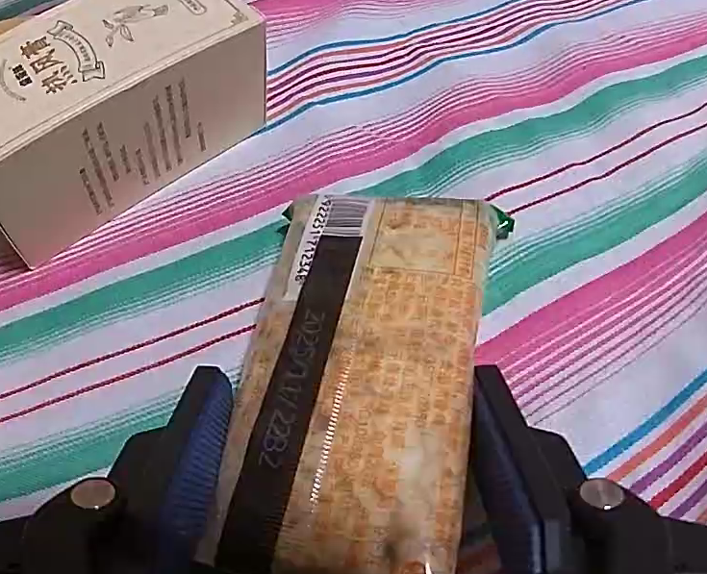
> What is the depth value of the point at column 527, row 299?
0.141 m
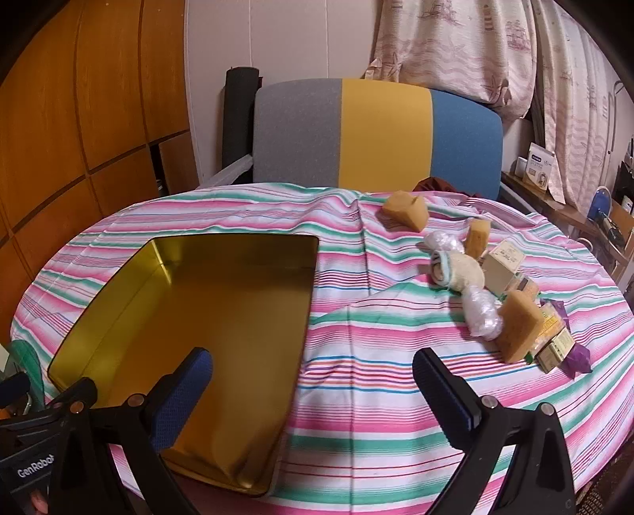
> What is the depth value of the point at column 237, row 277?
0.321 m
